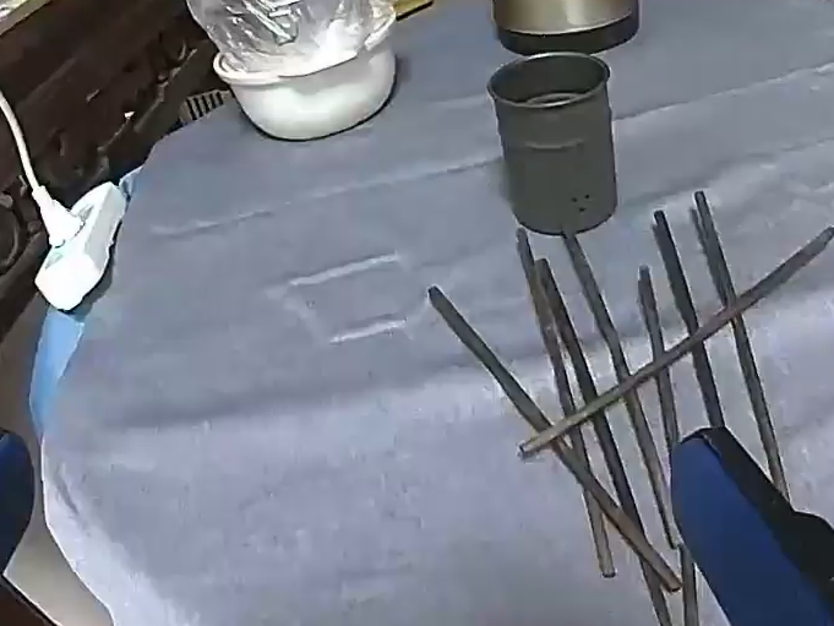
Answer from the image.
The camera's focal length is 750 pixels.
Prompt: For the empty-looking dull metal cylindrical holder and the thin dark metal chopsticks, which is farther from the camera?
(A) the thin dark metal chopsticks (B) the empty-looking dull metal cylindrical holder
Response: B

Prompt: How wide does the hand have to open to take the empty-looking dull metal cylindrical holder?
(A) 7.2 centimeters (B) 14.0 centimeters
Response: A

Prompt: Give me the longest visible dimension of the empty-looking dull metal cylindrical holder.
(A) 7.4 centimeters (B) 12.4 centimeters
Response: B

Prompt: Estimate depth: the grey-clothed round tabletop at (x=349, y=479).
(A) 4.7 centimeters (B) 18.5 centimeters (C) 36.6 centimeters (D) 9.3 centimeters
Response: C

